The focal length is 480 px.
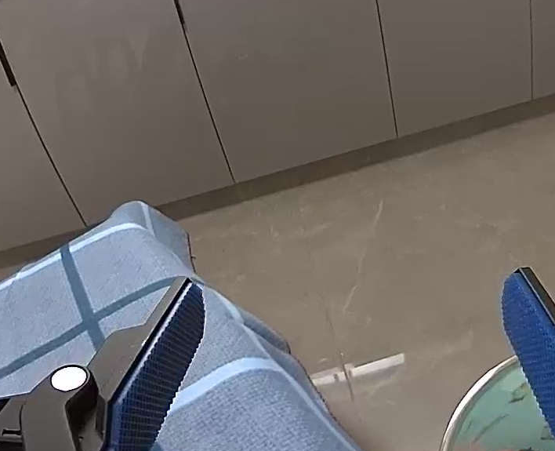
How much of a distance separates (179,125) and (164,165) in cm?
11.4

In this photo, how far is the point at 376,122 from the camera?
3.771 feet

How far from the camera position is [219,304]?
13.56 inches

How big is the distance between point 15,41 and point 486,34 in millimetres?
1113

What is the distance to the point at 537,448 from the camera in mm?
418

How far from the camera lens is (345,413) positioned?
2.486 feet

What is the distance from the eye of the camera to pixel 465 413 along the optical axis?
31.2 centimetres

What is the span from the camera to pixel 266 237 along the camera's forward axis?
115.5 centimetres

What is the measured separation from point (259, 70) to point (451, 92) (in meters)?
0.48

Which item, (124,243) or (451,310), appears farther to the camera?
(451,310)

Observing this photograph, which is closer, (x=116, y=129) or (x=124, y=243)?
(x=124, y=243)

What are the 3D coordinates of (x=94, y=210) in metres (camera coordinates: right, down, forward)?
(-0.480, -0.027, 1.208)

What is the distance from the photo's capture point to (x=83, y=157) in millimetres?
1111

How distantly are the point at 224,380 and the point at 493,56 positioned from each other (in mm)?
1095

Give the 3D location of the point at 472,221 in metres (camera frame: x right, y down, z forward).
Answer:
(0.424, -0.002, 1.004)

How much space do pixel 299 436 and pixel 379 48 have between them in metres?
0.96

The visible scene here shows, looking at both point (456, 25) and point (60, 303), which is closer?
point (60, 303)

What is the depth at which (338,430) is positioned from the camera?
26.4cm

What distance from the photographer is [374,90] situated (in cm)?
109.6

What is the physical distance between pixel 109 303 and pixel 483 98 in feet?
3.60

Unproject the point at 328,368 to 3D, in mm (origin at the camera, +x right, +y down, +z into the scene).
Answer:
(85, 256, 836)

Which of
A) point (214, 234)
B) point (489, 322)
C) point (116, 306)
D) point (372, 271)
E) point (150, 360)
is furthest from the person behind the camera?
point (214, 234)

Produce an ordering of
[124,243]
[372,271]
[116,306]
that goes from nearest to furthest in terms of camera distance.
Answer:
1. [116,306]
2. [124,243]
3. [372,271]
